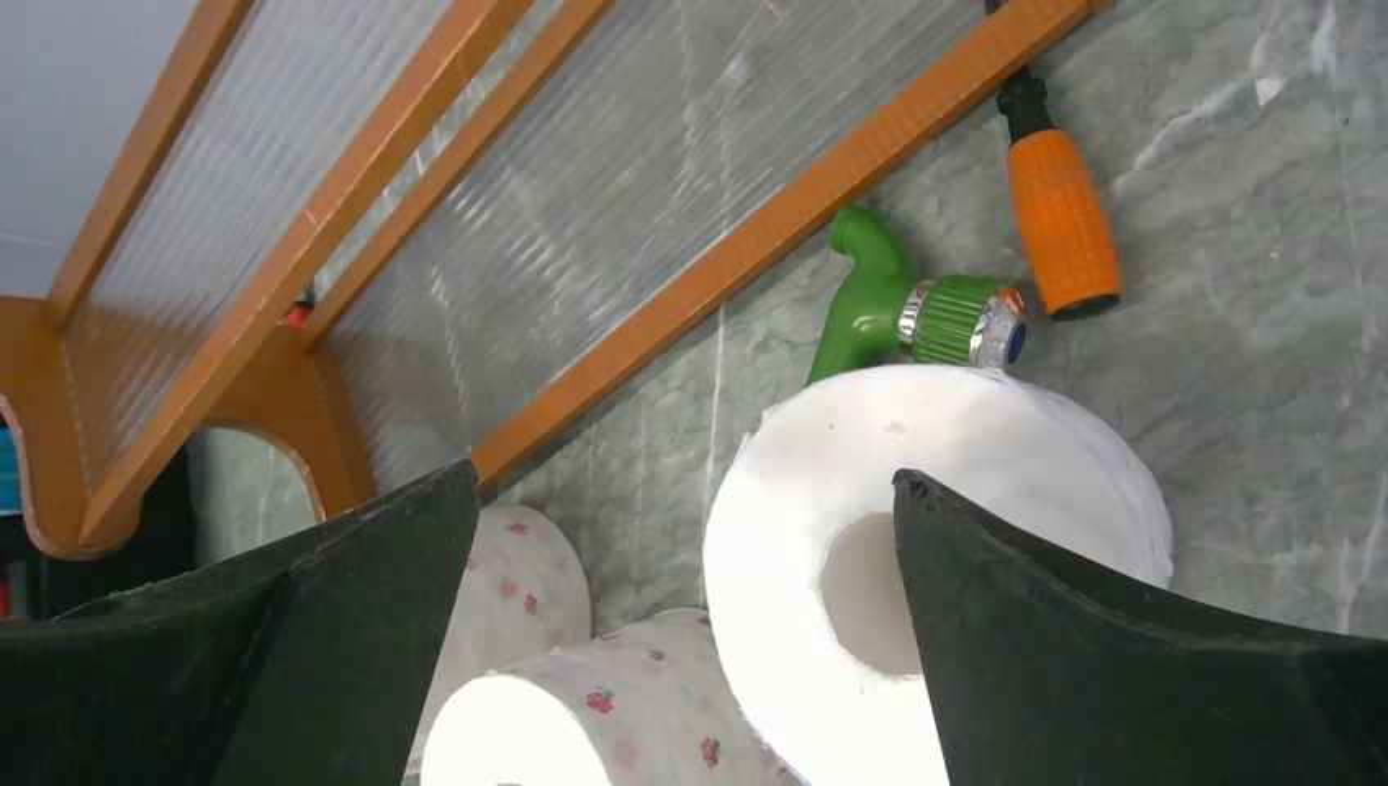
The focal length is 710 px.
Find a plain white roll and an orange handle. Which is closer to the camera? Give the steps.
Plain white roll: pixel (1004, 441), depth ≈ 15.6 cm
Orange handle: pixel (1063, 228), depth ≈ 23.4 cm
Comparison: 15.6 < 23.4
Closer to the camera: plain white roll
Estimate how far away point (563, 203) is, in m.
0.393
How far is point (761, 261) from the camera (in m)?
0.299
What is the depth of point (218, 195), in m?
0.293
